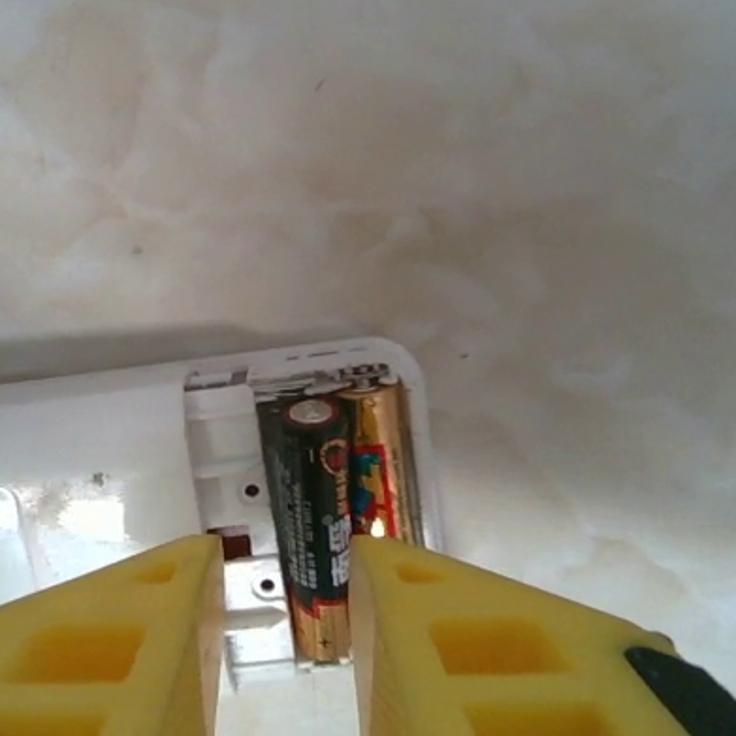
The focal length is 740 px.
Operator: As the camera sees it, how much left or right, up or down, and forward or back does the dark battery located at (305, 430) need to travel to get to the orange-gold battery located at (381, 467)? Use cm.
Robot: 1.1 cm right, 0.6 cm down, 0.2 cm forward.
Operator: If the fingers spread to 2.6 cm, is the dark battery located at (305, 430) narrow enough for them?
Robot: Yes.
